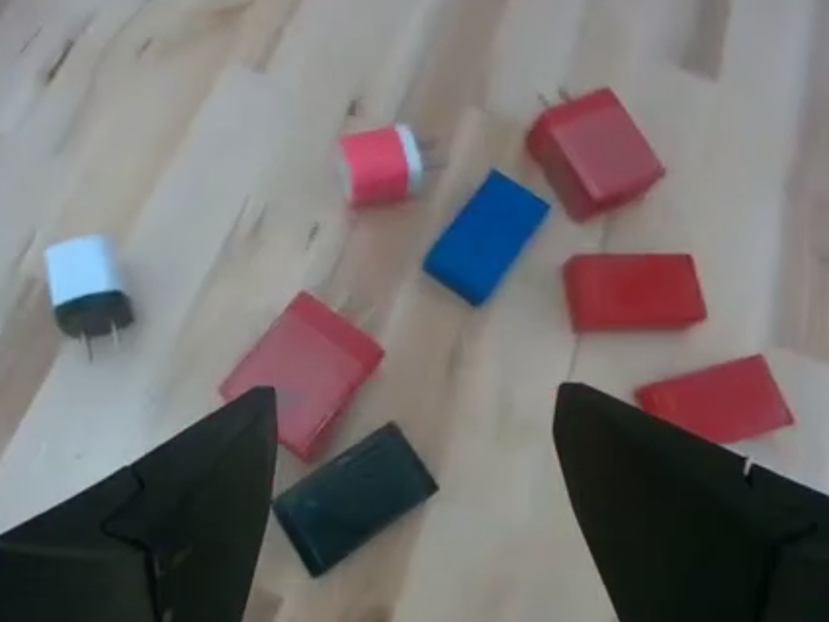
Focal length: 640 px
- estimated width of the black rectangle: 3.4 centimetres
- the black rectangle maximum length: 6.0 centimetres
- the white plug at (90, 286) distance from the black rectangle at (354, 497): 13.7 centimetres
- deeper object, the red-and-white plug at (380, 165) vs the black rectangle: The red-and-white plug
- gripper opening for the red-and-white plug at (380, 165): 3.5 centimetres
